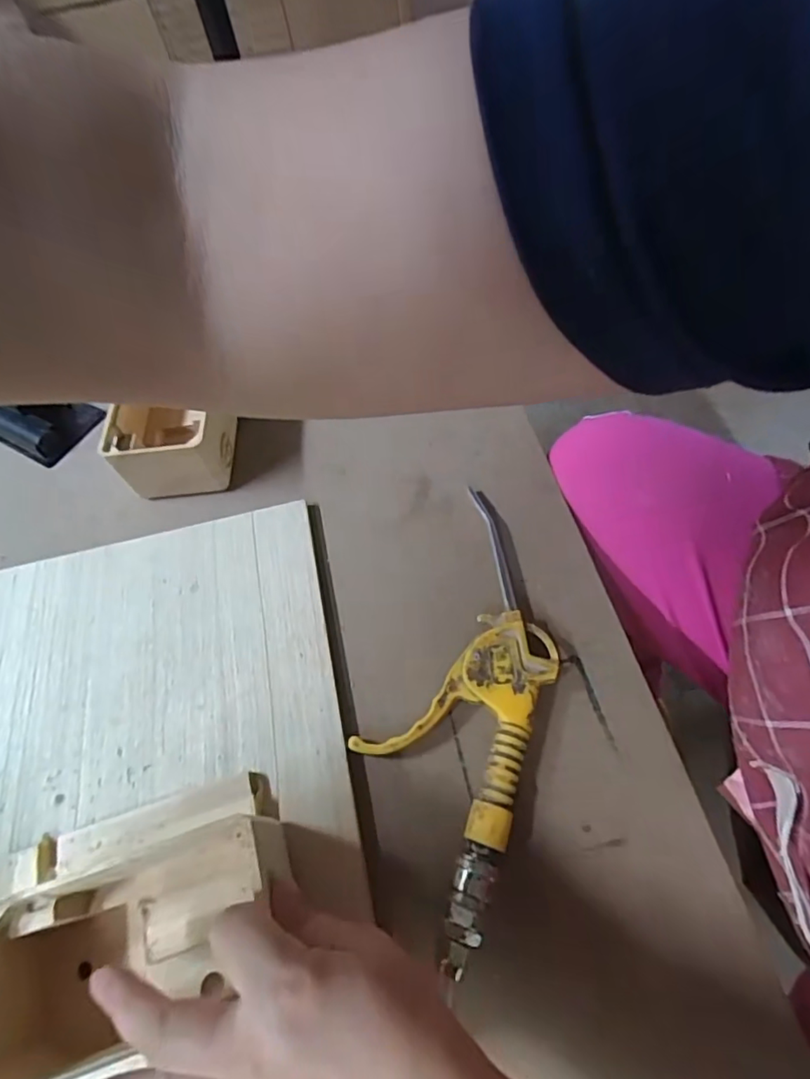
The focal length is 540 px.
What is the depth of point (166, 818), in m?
0.28
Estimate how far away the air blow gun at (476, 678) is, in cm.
31.4
